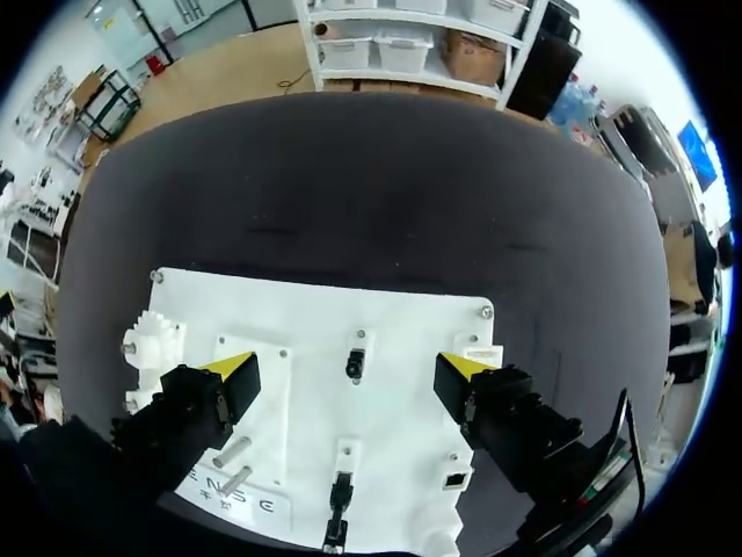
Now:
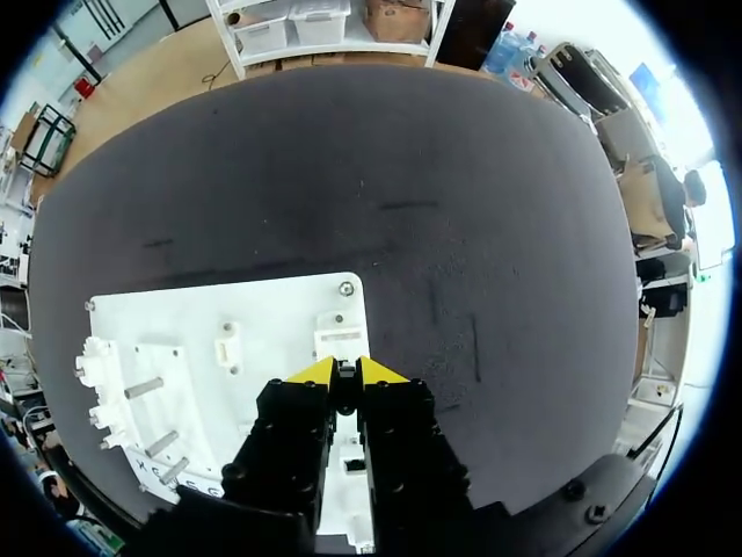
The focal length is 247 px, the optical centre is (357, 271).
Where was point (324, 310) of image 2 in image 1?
[461, 329]
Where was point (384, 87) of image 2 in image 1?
[503, 135]
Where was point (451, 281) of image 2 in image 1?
[550, 318]
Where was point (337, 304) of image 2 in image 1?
[474, 326]
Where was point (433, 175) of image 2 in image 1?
[543, 225]
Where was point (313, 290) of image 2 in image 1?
[454, 310]
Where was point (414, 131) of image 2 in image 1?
[529, 183]
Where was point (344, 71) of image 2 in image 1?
[469, 111]
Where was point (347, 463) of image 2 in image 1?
[448, 477]
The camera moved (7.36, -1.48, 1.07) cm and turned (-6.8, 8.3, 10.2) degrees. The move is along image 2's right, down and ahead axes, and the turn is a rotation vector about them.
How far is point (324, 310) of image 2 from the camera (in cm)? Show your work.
Match in image 1: (461, 329)
Lens distortion: too large to triangulate
Depth by eye ~ 15.7 cm
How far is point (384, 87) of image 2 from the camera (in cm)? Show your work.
Match in image 1: (503, 135)
Lens distortion: too large to triangulate
Depth by eye ~ 19.3 cm
